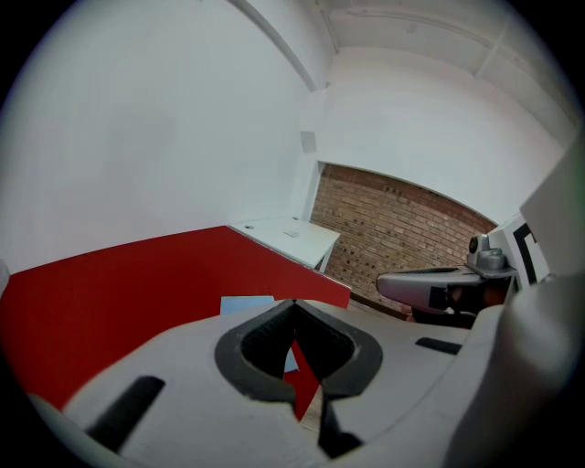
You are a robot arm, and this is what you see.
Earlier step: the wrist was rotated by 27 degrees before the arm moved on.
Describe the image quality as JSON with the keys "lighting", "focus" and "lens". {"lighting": "bright indoor light", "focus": "slightly soft", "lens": "wide-angle with dark corners"}
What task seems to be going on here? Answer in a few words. Unclear, perhaps reaching toward a tabletop
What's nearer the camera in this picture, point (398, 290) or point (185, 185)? Closer: point (398, 290)
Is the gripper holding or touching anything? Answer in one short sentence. The gripper doesn't appear to be holding anything.
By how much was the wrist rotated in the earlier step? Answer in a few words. 27 degrees
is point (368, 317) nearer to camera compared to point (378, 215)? yes
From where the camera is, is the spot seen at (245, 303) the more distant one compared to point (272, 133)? no
